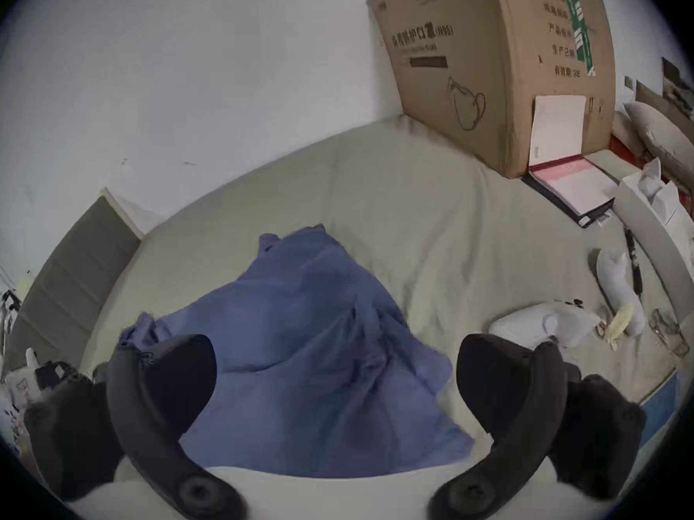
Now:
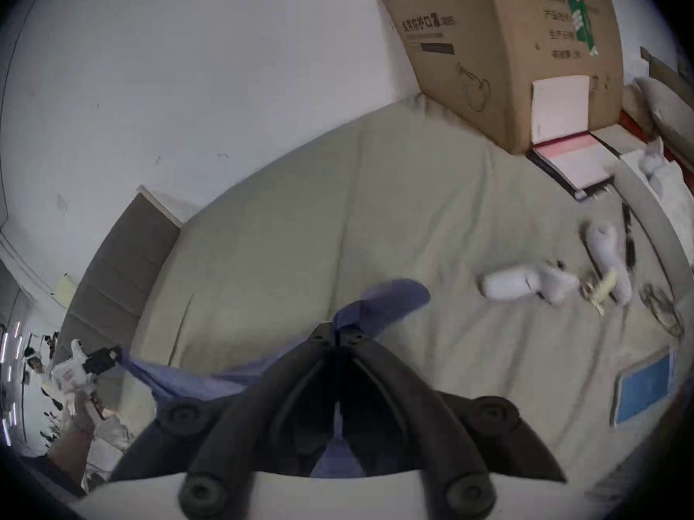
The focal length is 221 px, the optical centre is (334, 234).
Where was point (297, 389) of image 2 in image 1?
on the gripper
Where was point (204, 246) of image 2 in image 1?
[159, 263]
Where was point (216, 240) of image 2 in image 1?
[171, 257]
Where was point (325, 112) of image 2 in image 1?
[302, 126]
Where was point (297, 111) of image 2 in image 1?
[273, 123]
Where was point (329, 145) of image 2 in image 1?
[302, 161]
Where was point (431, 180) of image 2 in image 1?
[418, 202]
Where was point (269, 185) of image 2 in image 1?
[234, 201]
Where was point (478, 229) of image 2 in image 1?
[478, 261]
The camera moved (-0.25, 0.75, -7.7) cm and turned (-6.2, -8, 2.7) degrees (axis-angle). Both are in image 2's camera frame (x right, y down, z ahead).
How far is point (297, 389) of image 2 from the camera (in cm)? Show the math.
In image 1: it moves with the camera, so can't triangulate
Depth ≈ 6.1 cm
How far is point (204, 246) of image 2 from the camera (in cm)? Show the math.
In image 1: (159, 263)
Lens distortion: too large to triangulate
Depth ≈ 75.6 cm
